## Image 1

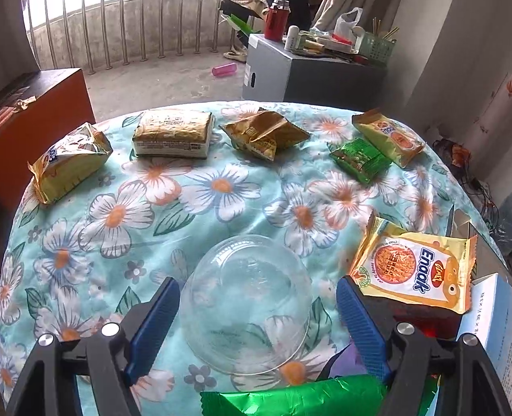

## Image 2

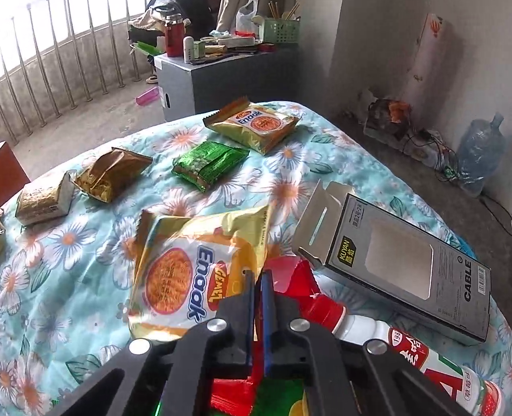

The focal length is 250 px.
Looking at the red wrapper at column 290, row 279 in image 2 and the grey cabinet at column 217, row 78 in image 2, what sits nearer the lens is the red wrapper.
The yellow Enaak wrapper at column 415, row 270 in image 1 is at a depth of 6 inches.
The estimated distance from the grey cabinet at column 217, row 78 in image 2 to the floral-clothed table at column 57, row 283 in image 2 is 34 inches.
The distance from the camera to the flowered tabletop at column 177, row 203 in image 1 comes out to 7 inches.
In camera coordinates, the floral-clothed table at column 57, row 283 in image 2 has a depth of 6 inches.
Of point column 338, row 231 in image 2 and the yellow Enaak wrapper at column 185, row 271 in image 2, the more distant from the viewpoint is point column 338, row 231 in image 2.
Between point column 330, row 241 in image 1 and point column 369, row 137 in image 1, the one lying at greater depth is point column 369, row 137 in image 1.
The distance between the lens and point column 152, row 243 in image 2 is 6 inches.
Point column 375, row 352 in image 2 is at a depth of 2 inches.
